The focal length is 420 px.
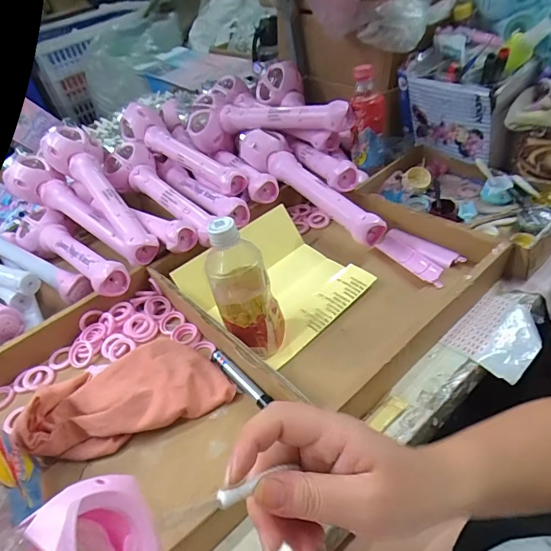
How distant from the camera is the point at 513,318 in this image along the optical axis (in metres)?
0.506

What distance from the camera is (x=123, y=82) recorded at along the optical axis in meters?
1.661

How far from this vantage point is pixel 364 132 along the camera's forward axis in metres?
0.716

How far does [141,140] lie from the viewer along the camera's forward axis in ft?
2.677

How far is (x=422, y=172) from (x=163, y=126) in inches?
19.93

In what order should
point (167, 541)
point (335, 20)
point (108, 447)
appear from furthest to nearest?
point (335, 20) > point (108, 447) > point (167, 541)

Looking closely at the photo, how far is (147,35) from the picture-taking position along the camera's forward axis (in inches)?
66.77

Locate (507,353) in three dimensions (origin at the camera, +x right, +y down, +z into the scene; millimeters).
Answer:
(265, 90, 476)

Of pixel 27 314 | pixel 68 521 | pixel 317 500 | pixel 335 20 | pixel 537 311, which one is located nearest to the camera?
pixel 68 521

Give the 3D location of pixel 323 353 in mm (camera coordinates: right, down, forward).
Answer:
(58, 95, 504)

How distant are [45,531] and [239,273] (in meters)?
0.369

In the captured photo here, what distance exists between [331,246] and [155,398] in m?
0.348

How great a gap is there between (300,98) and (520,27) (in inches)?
14.85

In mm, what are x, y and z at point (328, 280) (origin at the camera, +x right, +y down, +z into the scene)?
(77, 7, 597)

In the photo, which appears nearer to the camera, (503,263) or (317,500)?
(317,500)

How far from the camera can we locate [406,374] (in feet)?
1.542

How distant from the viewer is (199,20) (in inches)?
67.84

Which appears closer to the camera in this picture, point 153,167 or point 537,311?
point 537,311

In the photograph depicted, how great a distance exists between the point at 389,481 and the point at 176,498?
11.06 inches

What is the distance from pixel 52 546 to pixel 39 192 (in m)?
0.699

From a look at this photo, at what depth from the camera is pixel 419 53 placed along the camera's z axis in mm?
736

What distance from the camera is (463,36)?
71.5 cm
